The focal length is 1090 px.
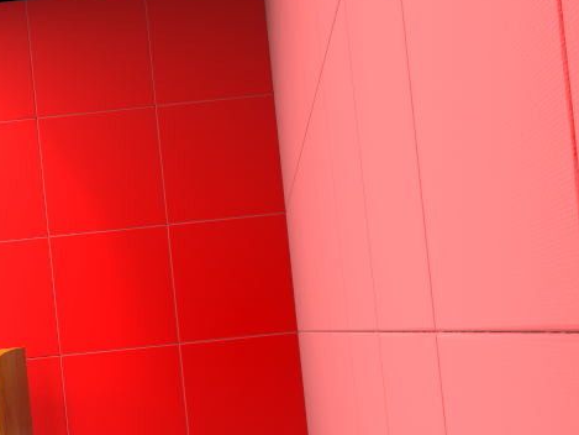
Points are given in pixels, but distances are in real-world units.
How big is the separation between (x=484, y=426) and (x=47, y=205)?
3885 mm

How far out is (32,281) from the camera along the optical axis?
4535mm

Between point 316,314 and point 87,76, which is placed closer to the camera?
point 316,314

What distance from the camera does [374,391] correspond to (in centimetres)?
169

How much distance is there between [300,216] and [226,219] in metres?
1.20

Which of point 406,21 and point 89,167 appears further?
point 89,167

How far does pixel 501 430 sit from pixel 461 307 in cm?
14

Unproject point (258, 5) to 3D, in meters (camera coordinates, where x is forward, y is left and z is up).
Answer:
(4.68, 0.13, 0.88)

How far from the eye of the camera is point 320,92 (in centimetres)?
220

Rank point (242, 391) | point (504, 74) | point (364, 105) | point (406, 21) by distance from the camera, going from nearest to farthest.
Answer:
point (504, 74) → point (406, 21) → point (364, 105) → point (242, 391)

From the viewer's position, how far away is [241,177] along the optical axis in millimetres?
4606

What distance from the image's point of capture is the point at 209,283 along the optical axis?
4557 millimetres

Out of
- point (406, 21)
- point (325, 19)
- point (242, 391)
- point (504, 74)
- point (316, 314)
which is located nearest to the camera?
point (504, 74)

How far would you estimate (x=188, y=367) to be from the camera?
4.52 meters

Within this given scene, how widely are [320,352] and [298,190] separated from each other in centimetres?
59

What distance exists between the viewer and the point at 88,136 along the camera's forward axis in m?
4.60

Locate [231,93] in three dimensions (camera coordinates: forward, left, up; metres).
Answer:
(4.64, 0.24, 0.52)

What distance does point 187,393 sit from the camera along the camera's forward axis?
4.51 meters

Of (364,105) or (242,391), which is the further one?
(242,391)

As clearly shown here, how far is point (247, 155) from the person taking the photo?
4.61 m

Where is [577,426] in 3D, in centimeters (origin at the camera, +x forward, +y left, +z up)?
(61, -16, -12)

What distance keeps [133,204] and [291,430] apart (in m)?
1.15

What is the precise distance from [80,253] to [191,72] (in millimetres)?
891
